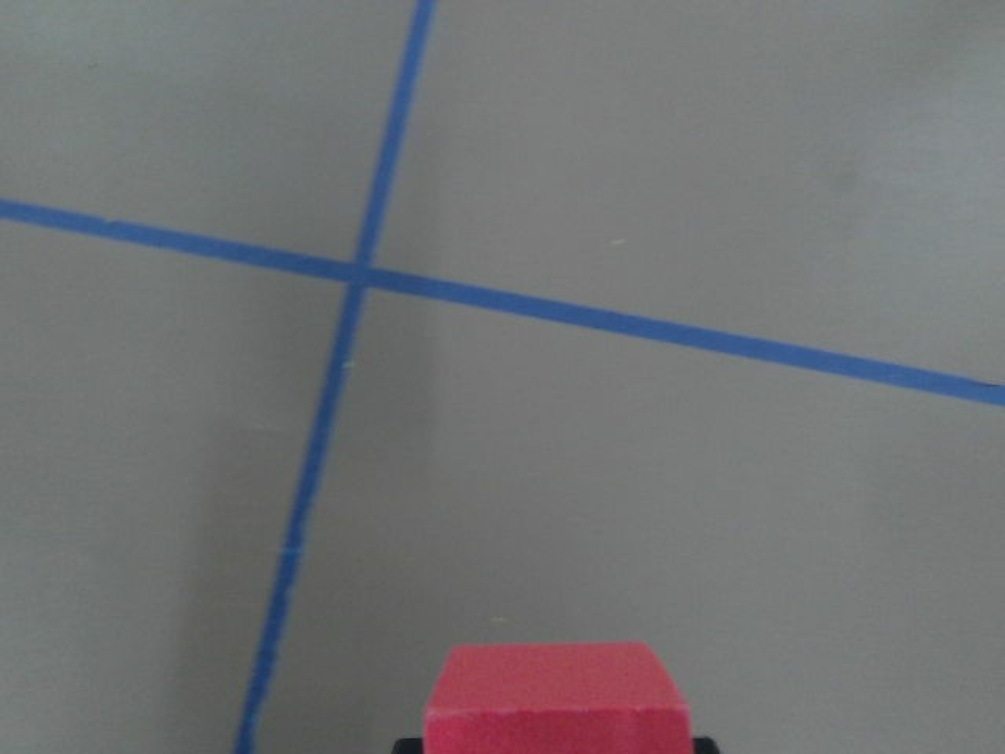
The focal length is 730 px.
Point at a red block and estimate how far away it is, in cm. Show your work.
Pixel: (504, 698)
Edges: (431, 698), (682, 698)
Size in the image = 682 - 431 = 251 px
Actual size ≈ 5.0 cm
Distance = focal length · actual size / size in the image = 730 · 5.0 / 251 = 14.5 cm
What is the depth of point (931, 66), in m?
0.353
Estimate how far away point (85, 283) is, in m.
0.367
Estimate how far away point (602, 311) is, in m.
0.351
